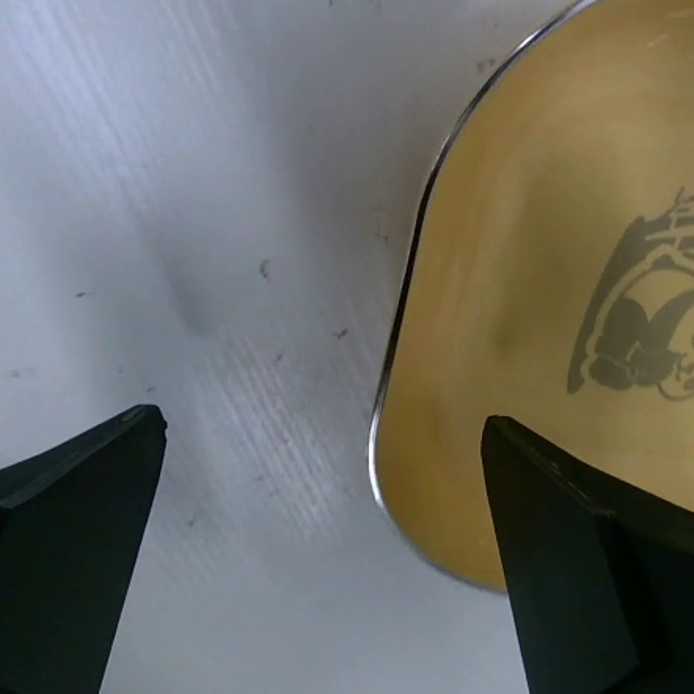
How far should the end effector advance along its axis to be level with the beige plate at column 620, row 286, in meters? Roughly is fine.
The approach-axis offset between the TCP and the beige plate at column 620, row 286 is 0.03 meters.
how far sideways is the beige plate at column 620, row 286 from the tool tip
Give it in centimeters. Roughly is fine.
The sideways correction needed to align the end effector with the beige plate at column 620, row 286 is 7 centimeters right.
